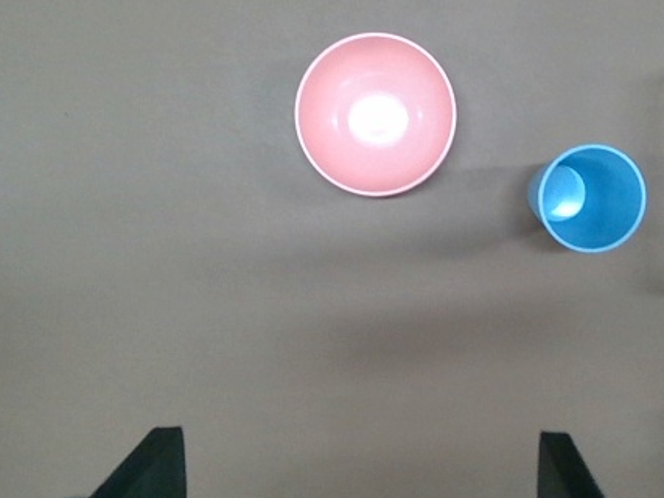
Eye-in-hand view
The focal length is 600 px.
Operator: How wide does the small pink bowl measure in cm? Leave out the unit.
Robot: 13.6
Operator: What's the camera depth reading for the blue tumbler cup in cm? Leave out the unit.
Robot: 55.3
